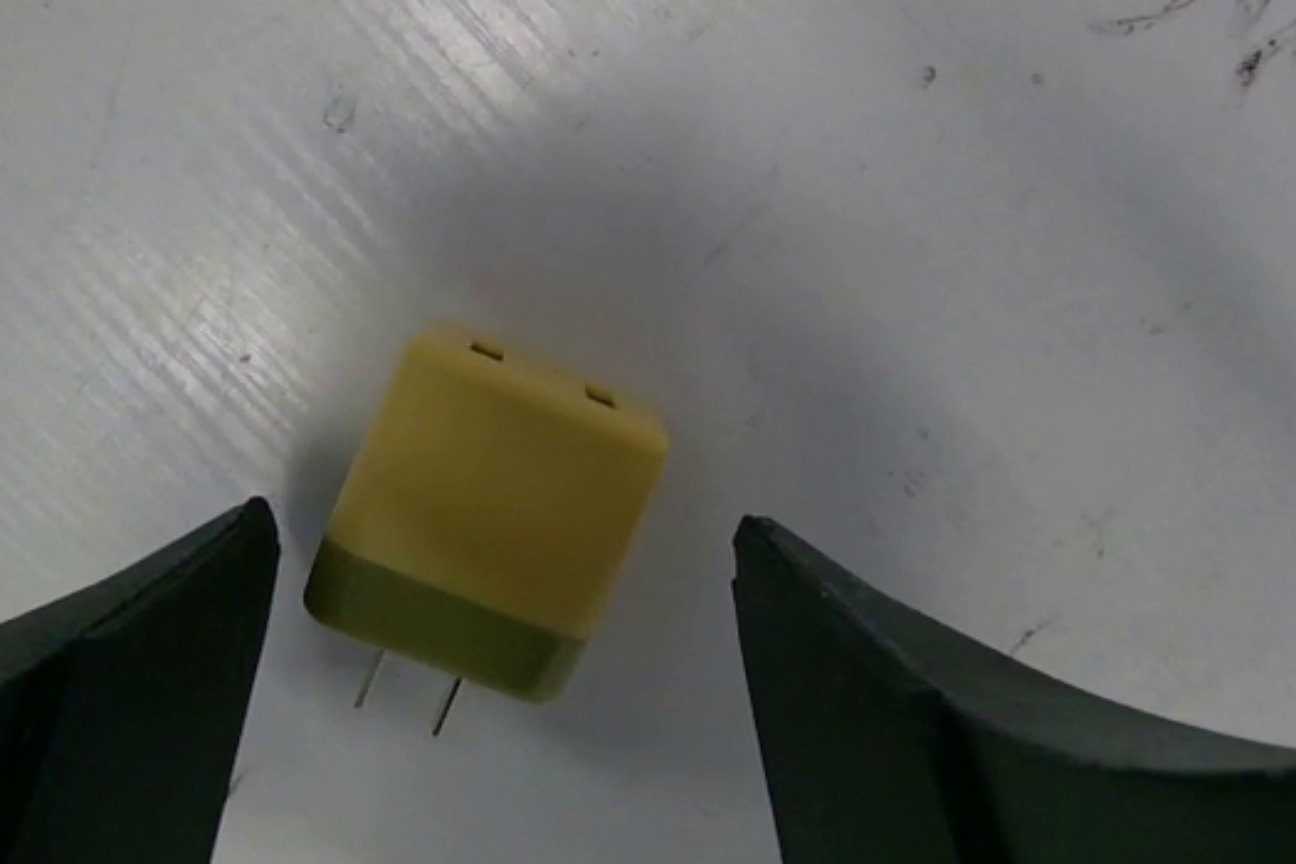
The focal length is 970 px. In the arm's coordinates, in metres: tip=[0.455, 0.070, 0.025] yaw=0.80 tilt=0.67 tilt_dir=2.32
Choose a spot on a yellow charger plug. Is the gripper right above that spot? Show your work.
Yellow charger plug: at (504, 472)
Going straight down, the gripper lands at: (503, 533)
Gap right in the picture ≈ 0.000 m
Gap up in the picture ≈ 0.013 m
Picture right, in the arm's axes = (cos(yaw), sin(yaw)) = (cos(0.80), sin(0.80)) = (0.697, 0.717)
Picture up, in the arm's axes = (-sin(yaw), cos(yaw)) = (-0.717, 0.697)
Move = gap right × picture right + gap up × picture up = 0.000 × (0.697, 0.717) + 0.013 × (-0.717, 0.697) = (-0.009, 0.009) m
Goal = tip + move = (0.455, 0.070) + (-0.009, 0.009) = (0.446, 0.079) m
Length of the move = √((-0.009)² + 0.009²) = 0.013 m
Lined up (within 0.02 m)? 0.013 < 0.02, so yes
